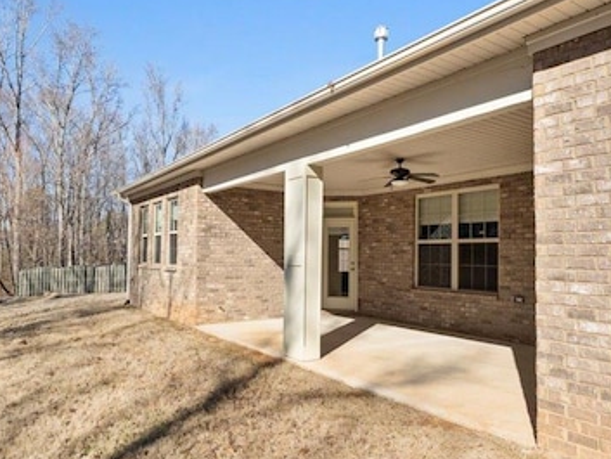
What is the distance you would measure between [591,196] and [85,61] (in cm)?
2792

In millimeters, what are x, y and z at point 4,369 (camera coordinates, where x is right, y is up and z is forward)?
(-4404, -2051, 6761)

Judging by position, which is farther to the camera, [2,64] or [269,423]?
[2,64]

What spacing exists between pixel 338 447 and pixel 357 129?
142 inches

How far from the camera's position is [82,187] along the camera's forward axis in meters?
26.4

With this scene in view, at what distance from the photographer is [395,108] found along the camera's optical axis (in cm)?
540

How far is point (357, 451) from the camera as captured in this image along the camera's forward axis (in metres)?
3.96

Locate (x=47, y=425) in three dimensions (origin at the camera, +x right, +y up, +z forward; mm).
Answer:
(-2649, -2008, 4769)

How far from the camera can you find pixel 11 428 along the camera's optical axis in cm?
472

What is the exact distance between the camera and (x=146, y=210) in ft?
42.5

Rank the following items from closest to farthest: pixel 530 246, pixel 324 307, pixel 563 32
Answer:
pixel 563 32 → pixel 530 246 → pixel 324 307

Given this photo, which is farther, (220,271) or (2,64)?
(2,64)

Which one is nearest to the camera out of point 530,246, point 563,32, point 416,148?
point 563,32

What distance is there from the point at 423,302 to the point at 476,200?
7.36ft

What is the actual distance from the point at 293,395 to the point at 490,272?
5043mm

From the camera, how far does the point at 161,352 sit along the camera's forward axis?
7.45 m

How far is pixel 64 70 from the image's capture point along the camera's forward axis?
1009 inches

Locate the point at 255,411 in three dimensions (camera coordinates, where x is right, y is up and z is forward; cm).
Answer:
(-52, -186, 491)

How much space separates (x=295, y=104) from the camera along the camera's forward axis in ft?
19.6

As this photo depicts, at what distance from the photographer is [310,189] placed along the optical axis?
6922mm

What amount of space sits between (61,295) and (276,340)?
15323mm

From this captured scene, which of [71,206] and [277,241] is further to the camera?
[71,206]

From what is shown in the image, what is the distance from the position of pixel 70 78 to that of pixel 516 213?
25.1m
